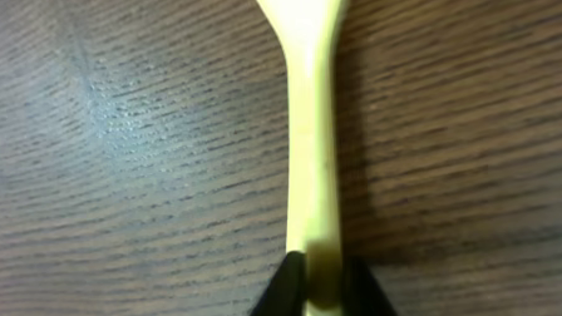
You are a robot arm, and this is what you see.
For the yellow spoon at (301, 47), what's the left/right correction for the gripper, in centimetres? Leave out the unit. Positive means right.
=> -0.5
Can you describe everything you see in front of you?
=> I see a pale yellow utensil, probably a spoon, with its long handle running up and down the view and its wider end cut off at the top. It is over a dark brown wood-grain surface with a patch of light reflecting on the left. The dark, blurry tips of my gripper are at the bottom.
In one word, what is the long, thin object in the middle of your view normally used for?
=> Eating
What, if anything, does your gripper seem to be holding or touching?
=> A pale yellow utensil's handle
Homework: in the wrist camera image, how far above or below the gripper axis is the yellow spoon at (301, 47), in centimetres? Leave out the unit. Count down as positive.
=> -4.7
